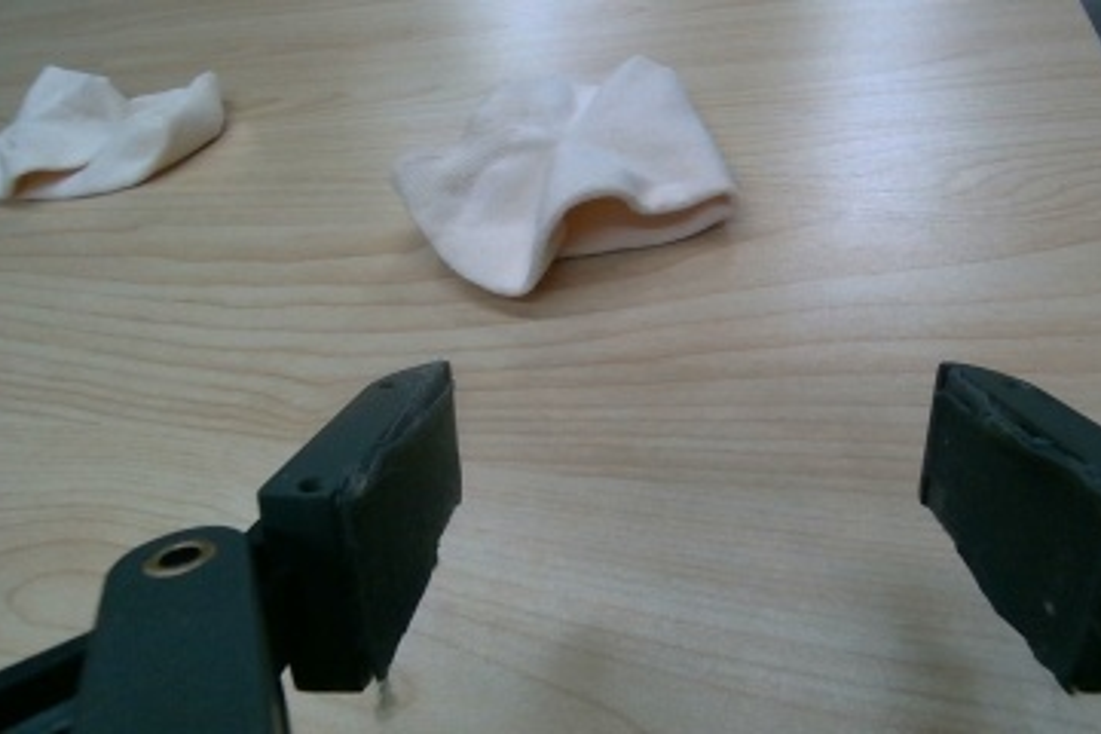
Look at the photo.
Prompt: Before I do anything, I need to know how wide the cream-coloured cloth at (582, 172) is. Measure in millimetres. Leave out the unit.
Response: 88

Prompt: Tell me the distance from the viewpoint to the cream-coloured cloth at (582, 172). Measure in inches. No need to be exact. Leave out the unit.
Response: 7

